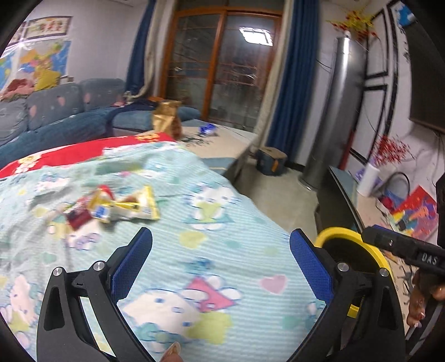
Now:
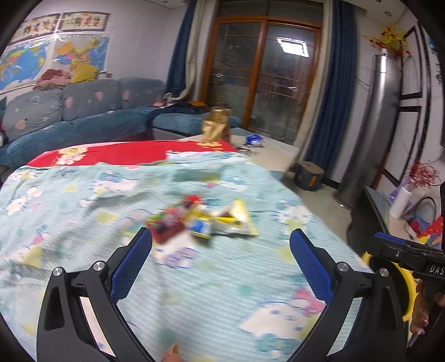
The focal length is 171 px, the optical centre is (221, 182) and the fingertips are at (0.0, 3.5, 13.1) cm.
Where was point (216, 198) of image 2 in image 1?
[129, 186]
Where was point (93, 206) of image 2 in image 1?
[33, 203]
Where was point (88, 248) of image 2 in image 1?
[25, 237]
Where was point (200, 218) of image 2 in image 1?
[102, 204]
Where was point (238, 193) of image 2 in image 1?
[151, 179]
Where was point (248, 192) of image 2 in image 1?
[163, 178]
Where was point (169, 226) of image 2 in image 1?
[77, 213]
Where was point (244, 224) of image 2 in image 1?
[143, 208]
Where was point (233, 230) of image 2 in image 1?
[133, 215]
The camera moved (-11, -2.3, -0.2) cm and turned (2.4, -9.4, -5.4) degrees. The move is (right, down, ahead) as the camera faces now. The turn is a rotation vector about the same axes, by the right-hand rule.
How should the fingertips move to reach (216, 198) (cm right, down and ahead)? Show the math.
Match in image 1: (129, 186)
Lens distortion: too large to triangulate
Depth by eye ≈ 29.6 cm
Right of the camera = (x − centre x) × depth ÷ focal length = (216 − 221) × 29.6 ÷ 171 = -0.9 cm
Down from the camera = (y − centre y) × depth ÷ focal length = (198 − 182) × 29.6 ÷ 171 = 2.8 cm
From the fingertips = (right, down, depth) − fingertips = (-0.9, 2.8, 29.6) − (0.0, 3.5, 13.1) = (-0.9, -0.7, 16.5) cm
Between the fingers? no
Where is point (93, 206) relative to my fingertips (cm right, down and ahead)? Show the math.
Match in image 1: (33, 203)
Lens distortion: too large to triangulate
Depth by eye ≈ 21.4 cm
Right of the camera ≈ -20.3 cm
Down from the camera ≈ 3.7 cm
From the fingertips = (right, down, depth) − fingertips = (-20.3, 3.7, 21.4) − (0.0, 3.5, 13.1) = (-20.3, 0.2, 8.3) cm
Between the fingers? no
